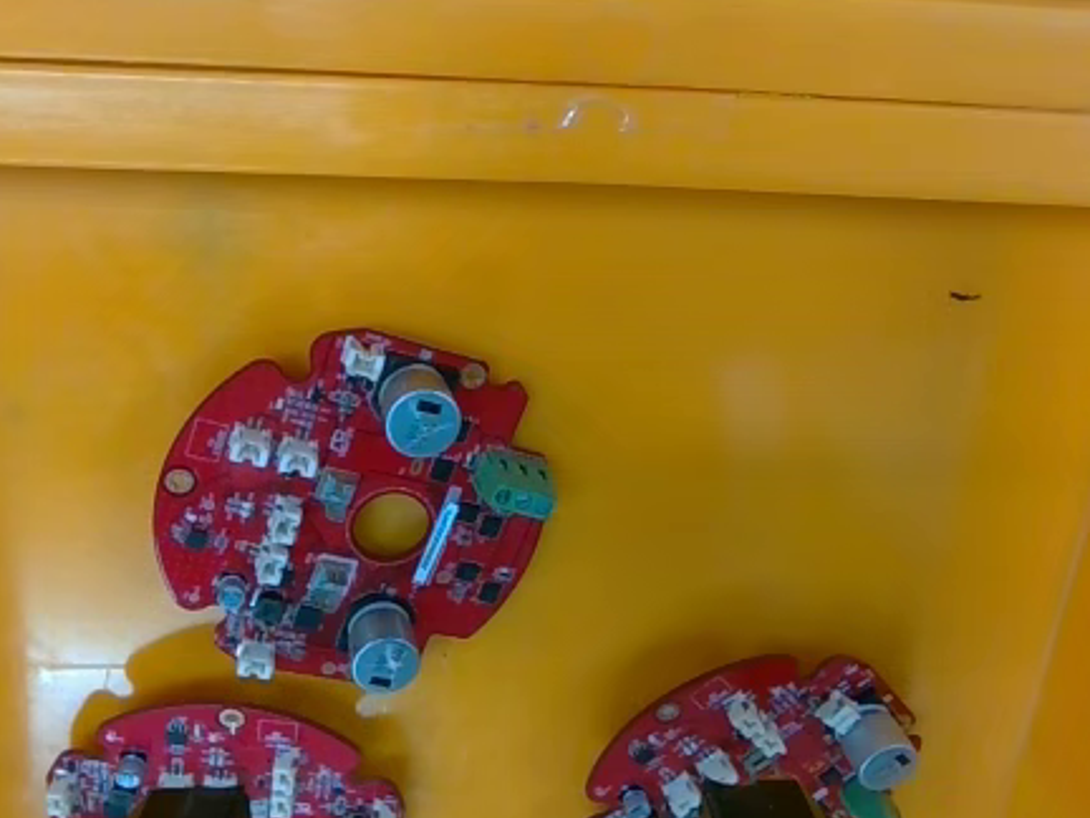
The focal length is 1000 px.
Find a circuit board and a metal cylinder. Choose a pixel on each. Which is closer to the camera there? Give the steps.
Circuit board: pixel (657, 778), depth: about 25.9 cm
Metal cylinder: pixel (417, 412), depth: about 20.8 cm
Depths: 20.8 < 25.9
Closer to the camera: metal cylinder
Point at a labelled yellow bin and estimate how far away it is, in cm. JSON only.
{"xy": [770, 77], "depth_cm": 15.2}
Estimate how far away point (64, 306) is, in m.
0.22
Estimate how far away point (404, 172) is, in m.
0.15
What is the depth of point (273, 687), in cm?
25.7
